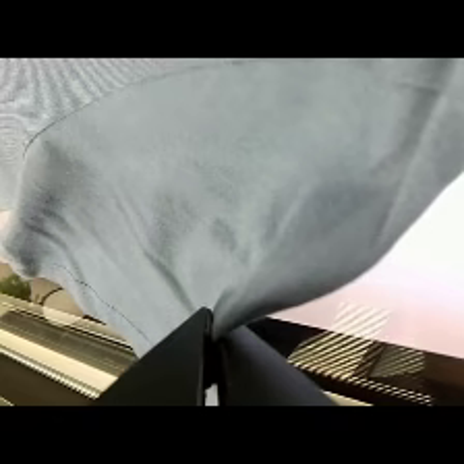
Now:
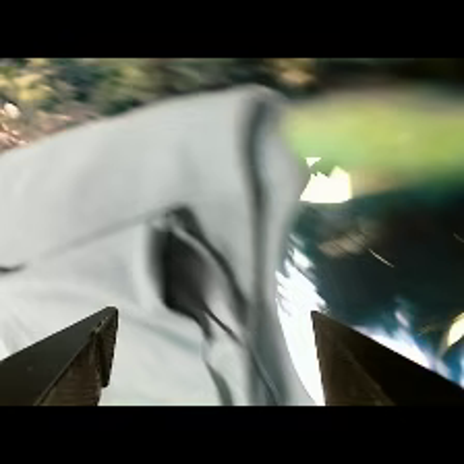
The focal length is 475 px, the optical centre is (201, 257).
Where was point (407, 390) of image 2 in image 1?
on the gripper
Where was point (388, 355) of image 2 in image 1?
on the gripper
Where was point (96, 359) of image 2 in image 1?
on the gripper
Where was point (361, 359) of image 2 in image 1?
on the gripper
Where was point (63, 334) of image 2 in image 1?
on the gripper
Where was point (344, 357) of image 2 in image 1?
on the gripper
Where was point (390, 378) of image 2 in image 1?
on the gripper
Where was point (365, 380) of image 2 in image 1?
on the gripper
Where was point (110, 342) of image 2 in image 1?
on the gripper
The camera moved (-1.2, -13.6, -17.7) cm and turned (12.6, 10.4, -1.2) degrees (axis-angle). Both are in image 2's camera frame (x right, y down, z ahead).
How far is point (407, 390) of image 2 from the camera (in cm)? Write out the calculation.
Same point in image 1: it moves with the camera, so can't triangulate
Estimated depth: about 10.8 cm
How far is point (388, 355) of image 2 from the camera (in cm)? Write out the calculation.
Same point in image 1: it moves with the camera, so can't triangulate
Estimated depth: about 12.8 cm
